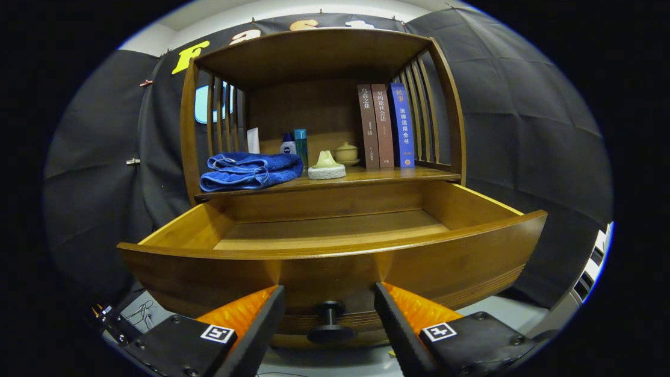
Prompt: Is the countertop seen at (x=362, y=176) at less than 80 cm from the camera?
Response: Yes

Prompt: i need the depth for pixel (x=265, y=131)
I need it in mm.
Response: 638 mm

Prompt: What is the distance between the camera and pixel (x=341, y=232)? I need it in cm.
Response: 38.0 cm

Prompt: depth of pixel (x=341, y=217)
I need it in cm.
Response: 45.4 cm

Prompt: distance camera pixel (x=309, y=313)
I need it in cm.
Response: 13.0 cm

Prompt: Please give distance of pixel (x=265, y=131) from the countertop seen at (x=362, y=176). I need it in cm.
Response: 45.0 cm

